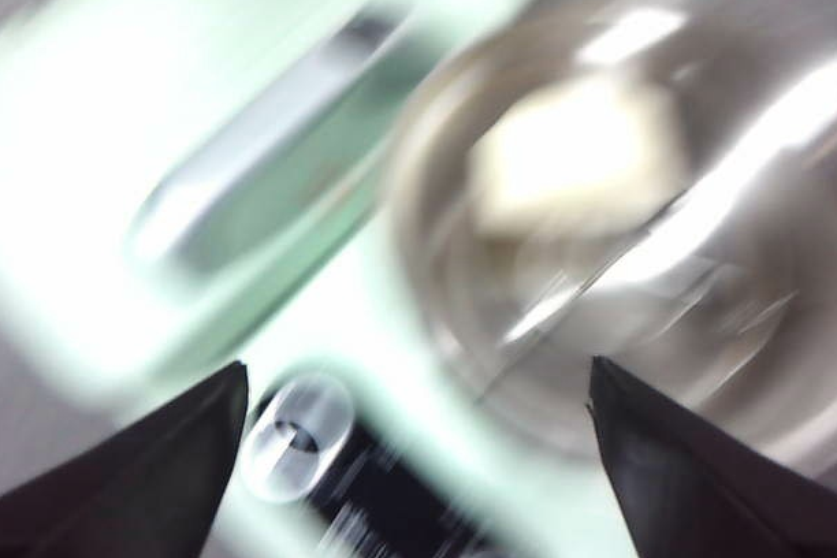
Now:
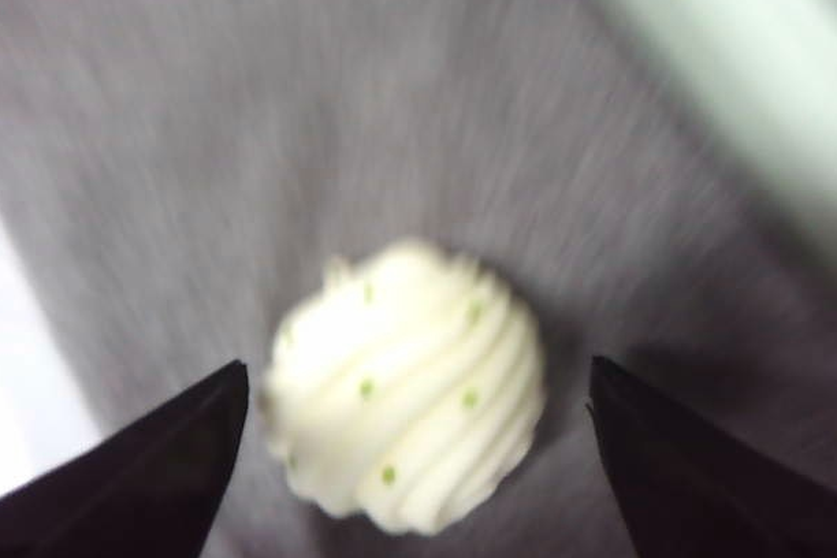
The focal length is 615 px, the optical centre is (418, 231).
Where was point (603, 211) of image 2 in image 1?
out of view
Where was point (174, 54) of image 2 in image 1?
out of view
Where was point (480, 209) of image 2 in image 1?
out of view
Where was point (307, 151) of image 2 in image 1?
out of view
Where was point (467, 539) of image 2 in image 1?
out of view
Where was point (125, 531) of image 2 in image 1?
on the gripper
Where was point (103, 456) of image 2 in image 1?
on the gripper
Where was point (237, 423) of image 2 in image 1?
on the gripper
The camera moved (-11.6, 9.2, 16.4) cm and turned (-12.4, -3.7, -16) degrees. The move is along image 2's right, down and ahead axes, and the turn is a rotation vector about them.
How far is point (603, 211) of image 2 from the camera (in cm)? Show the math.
Same point in image 1: out of view, so can't triangulate
Depth ≈ 13.8 cm
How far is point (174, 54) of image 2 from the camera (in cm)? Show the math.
Same point in image 1: out of view, so can't triangulate
Depth ≈ 14.9 cm
